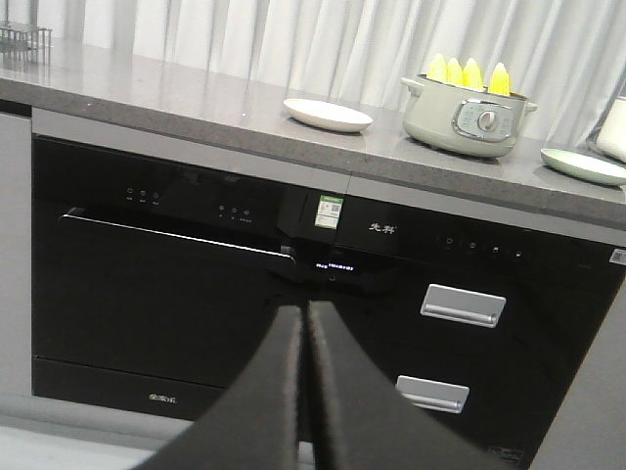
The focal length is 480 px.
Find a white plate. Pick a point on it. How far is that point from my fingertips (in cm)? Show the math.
Where the fingertips would meet: at (301, 335), depth ≈ 12.0 cm
White plate: at (325, 119), depth ≈ 96.7 cm
Forward = object depth - fingertip depth = 96.7 - 12.0 = 84.7 cm
Right of the fingertips ≈ 4.8 cm
Down from the fingertips ≈ -21.9 cm
Total distance = sqrt(forward^2 + right^2 + down^2) = sqrt(84.7^2 + 4.8^2 + (-21.9)^2) = 87.6 cm
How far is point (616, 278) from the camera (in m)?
0.983
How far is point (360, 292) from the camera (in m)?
1.008
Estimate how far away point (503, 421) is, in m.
1.130
